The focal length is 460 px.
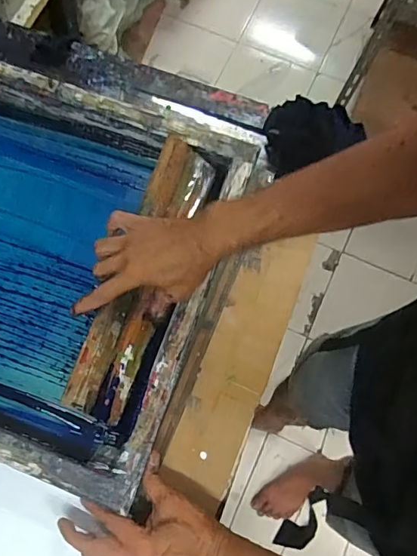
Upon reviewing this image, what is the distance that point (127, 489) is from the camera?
1.459 feet

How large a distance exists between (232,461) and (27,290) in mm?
315

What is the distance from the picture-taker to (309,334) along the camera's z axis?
4.675 ft

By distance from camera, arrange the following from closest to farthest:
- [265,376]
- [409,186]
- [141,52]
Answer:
[409,186] < [265,376] < [141,52]

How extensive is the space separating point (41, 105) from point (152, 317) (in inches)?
12.67

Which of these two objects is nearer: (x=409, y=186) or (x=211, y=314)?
(x=409, y=186)

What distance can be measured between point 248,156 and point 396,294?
1060 mm

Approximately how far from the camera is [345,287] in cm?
149.3

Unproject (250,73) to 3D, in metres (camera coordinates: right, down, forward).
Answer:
(0.127, -0.723, 1.808)

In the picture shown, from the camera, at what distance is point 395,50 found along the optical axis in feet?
5.302

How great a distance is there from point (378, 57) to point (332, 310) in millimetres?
793

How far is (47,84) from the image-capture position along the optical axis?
589 millimetres

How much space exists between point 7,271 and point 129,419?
23.6 cm

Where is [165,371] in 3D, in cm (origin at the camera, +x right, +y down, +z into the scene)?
(-4.9, 10.4, 49.5)

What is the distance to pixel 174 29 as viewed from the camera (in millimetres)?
1656

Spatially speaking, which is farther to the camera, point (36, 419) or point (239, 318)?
point (239, 318)

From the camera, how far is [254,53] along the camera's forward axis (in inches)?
69.80

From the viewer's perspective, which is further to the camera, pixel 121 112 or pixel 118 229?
pixel 121 112

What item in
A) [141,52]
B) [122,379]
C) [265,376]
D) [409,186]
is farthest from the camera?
[141,52]

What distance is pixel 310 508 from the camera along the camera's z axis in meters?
1.241

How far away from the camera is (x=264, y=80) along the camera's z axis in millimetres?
1806

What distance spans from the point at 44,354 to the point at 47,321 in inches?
1.64

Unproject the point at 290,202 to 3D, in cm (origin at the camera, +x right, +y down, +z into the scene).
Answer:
(6.8, -6.4, 44.5)
